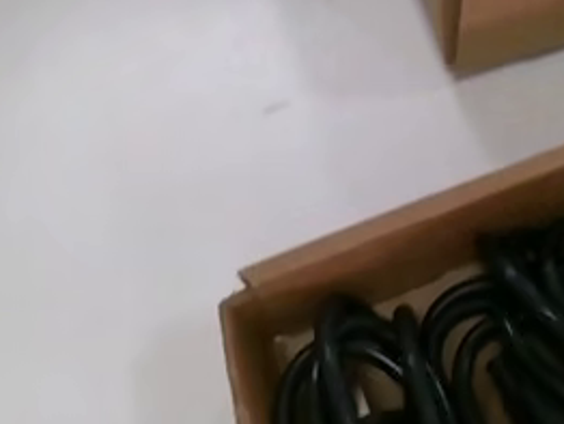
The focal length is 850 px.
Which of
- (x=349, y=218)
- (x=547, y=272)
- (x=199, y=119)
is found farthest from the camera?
(x=199, y=119)

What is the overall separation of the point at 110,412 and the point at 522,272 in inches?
5.78

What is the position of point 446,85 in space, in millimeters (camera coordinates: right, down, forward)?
(63, -48, 318)

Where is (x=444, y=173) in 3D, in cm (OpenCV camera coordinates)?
(5.9, -1.4, 30.4)

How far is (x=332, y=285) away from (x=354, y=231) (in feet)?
0.079

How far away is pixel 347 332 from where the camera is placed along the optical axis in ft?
0.804

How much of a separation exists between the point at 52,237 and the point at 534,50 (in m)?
0.193

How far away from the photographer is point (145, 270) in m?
0.313

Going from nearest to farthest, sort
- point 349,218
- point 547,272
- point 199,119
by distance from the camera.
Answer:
point 547,272 → point 349,218 → point 199,119

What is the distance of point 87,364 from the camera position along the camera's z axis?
0.991 ft

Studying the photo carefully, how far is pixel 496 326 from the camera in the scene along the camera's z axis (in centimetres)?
25.8

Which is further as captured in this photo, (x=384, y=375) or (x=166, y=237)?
(x=166, y=237)

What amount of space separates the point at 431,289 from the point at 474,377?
1.31 inches

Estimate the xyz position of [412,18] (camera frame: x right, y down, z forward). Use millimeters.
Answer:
(52, -76, 333)

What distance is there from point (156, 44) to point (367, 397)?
174 mm

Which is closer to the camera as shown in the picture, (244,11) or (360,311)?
(360,311)

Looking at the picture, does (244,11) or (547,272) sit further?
(244,11)

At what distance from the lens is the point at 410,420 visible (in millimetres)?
240

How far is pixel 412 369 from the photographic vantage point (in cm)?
24.0

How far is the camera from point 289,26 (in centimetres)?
34.4

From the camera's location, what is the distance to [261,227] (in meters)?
0.310

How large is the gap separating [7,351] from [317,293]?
0.123 metres

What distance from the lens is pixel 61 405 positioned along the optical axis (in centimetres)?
29.8
